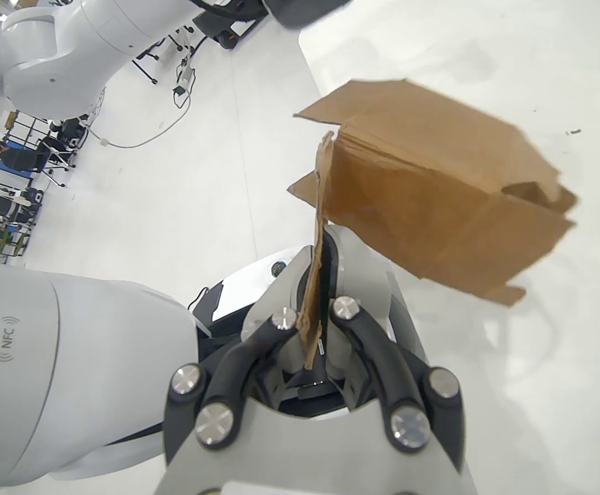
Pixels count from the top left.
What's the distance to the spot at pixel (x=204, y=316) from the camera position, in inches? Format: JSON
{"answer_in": 32.5}
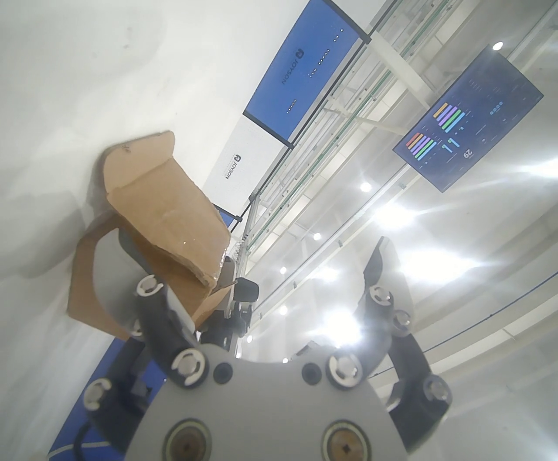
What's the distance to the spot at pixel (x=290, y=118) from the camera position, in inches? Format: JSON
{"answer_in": 109.3}
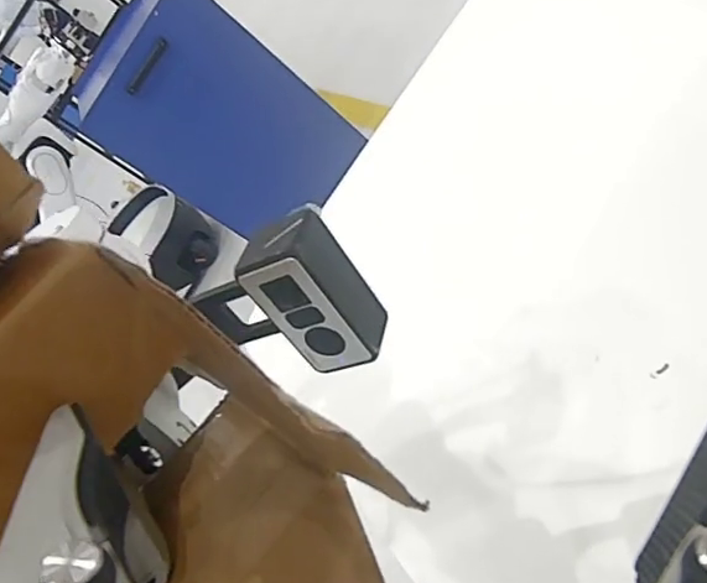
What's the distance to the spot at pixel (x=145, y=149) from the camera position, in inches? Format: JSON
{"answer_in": 55.4}
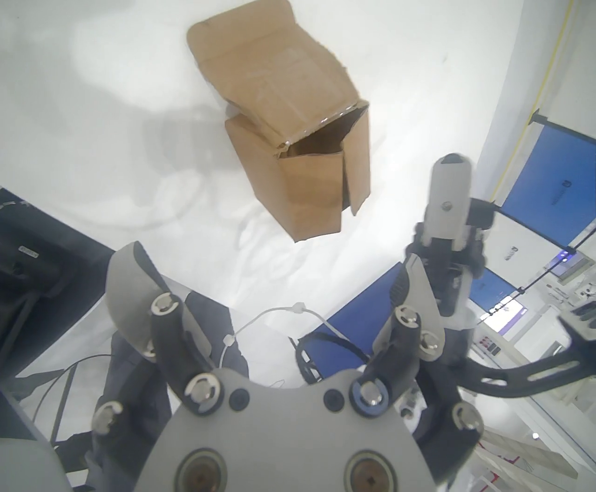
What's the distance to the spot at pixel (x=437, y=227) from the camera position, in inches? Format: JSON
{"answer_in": 5.2}
